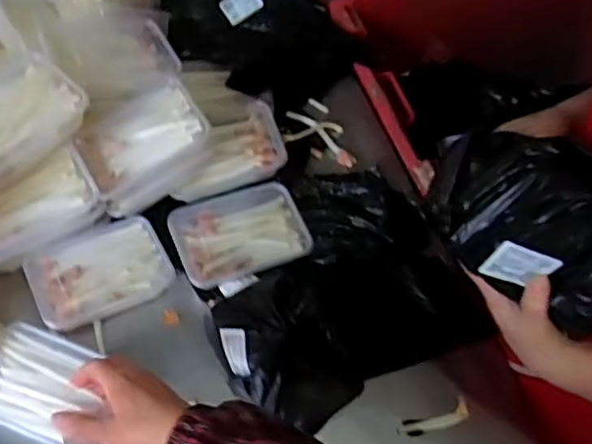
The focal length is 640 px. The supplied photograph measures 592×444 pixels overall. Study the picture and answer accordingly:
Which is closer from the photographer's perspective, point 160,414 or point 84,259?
point 160,414

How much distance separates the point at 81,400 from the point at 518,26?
3.310ft

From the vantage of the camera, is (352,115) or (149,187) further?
(352,115)

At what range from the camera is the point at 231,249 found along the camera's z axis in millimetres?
780

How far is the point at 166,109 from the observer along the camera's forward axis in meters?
0.777

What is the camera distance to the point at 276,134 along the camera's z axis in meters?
0.856

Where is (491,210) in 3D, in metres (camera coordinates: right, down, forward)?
(0.162, -0.009, 0.577)

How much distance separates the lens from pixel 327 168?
3.029 feet

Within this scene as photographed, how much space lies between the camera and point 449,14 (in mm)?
1382

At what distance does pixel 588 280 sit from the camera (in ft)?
1.986

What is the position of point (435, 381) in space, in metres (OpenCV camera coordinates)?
(0.159, 0.188, 0.775)

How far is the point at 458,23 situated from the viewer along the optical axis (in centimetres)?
137.0

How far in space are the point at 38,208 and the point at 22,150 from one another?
71 millimetres

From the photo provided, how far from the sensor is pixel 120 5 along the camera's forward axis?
858 millimetres

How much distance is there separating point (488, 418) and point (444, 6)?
36.31 inches

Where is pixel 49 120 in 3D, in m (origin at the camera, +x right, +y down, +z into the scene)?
(-0.276, -0.114, 0.683)

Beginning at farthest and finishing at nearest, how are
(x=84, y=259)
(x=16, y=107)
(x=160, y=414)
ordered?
(x=84, y=259) → (x=16, y=107) → (x=160, y=414)

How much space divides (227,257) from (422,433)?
0.986 feet

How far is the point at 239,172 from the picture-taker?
0.838m

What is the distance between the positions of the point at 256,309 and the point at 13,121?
34.0 centimetres

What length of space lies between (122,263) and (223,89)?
0.300m

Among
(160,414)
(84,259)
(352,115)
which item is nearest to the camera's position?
(160,414)
